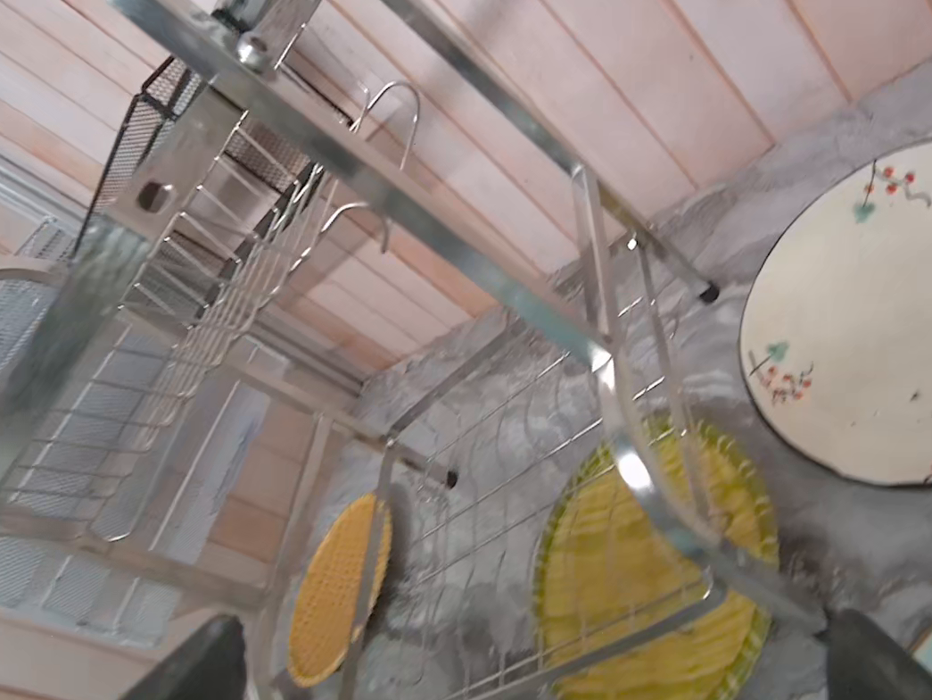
(1) Does the yellow plate at (655,695) need to move down or up in the image so that it reaches the steel dish rack at (30,431)?
Solution: Up
(2) The yellow plate at (655,695) is the destination. Which way should the steel dish rack at (30,431) be pushed: left or right?
Solution: Right
(3) Along the camera's depth axis, is the yellow plate at (655,695) closer or farther than the steel dish rack at (30,431)?
Solution: Farther
